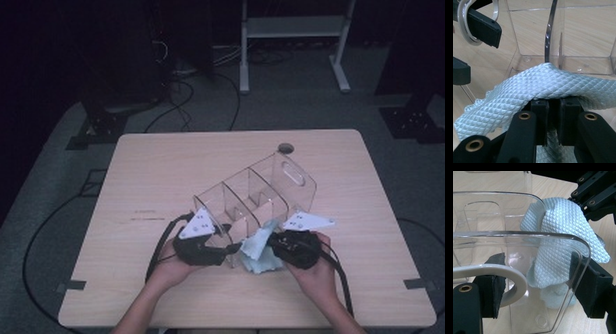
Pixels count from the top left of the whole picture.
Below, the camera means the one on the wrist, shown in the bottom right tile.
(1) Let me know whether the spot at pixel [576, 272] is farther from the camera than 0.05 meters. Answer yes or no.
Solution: Yes.
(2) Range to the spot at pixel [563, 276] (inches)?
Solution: Depth: 3.3 inches.
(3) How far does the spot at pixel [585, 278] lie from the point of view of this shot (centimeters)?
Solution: 8.2 centimeters from the camera.
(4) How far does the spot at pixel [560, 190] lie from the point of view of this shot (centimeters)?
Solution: 41.3 centimeters or so.
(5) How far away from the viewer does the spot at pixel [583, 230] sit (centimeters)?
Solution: Depth: 12.9 centimeters.
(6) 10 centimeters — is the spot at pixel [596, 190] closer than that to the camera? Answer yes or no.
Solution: No.
